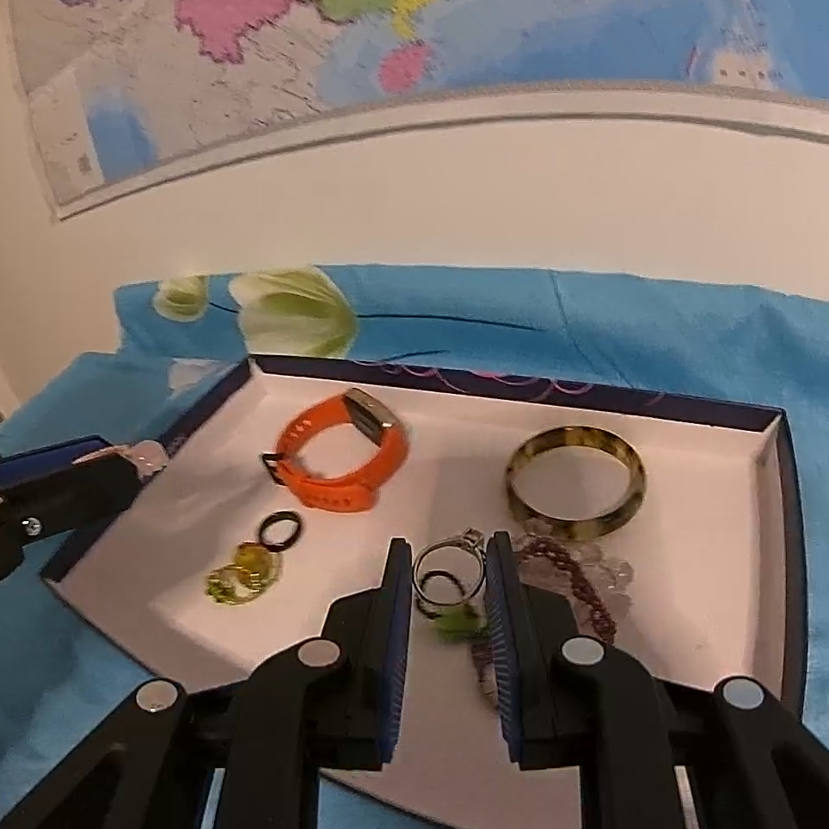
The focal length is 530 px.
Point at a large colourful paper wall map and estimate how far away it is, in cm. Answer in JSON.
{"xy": [162, 52], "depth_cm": 29.7}
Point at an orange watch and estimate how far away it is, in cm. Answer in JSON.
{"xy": [334, 494], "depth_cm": 22.7}
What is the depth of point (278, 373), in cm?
30.9
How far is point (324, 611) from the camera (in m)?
0.196
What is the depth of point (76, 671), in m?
0.179
